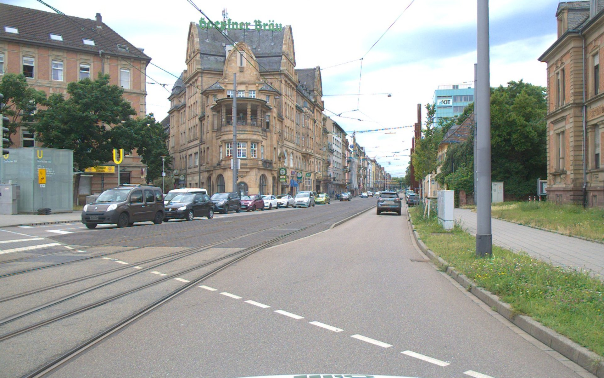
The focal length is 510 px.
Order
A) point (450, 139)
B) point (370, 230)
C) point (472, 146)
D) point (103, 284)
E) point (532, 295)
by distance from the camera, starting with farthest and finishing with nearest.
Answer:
1. point (450, 139)
2. point (472, 146)
3. point (370, 230)
4. point (103, 284)
5. point (532, 295)

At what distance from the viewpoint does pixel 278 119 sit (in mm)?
75488

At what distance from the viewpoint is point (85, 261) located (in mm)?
11138

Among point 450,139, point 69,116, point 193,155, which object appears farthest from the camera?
point 193,155

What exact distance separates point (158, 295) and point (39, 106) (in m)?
50.8

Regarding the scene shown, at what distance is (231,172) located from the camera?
2434 inches

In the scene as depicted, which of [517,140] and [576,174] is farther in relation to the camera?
[517,140]

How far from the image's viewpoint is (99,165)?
153ft

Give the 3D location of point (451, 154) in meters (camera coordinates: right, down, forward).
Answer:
(15.82, -3.31, 55.71)

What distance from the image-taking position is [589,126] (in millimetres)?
31705

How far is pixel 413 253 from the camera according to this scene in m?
13.2

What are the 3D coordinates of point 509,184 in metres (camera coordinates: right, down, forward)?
(18.82, -0.10, 47.26)

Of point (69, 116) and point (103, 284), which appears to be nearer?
point (103, 284)

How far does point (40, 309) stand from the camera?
21.7ft

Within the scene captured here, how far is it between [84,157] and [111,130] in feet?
10.9

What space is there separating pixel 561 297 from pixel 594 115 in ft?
94.6

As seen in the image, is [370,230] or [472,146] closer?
[370,230]

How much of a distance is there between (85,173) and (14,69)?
37.7 feet

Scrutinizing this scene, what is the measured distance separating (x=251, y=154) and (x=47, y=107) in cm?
2346

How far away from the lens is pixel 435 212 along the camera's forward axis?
25.6m

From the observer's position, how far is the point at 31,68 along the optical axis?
50214 millimetres

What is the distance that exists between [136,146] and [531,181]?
37.3 meters

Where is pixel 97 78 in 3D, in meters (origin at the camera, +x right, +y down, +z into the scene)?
(-22.20, -10.86, 53.99)
